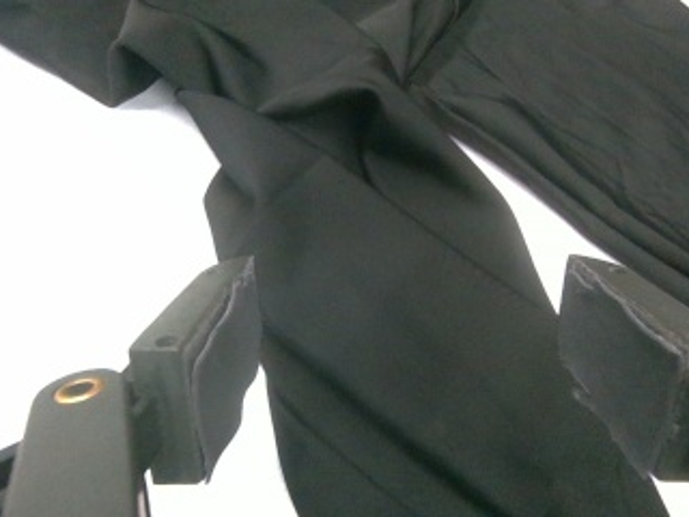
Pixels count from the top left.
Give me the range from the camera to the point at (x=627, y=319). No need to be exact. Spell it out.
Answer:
Seventy-three millimetres.
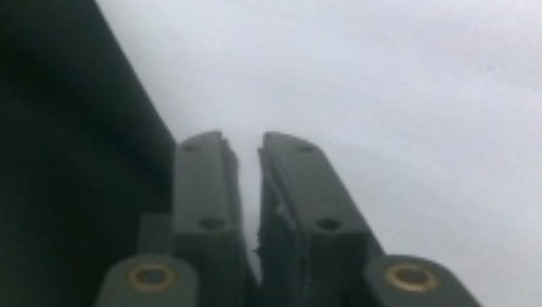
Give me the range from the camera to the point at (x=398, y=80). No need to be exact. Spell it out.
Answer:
One hundred fifty-four millimetres.
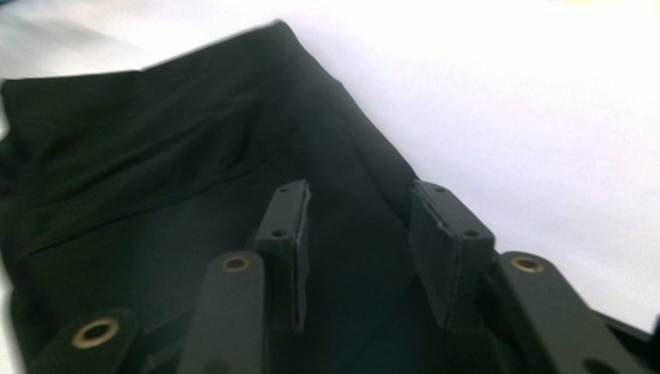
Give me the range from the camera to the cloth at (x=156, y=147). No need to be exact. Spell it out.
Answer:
One hundred ninety-nine millimetres.
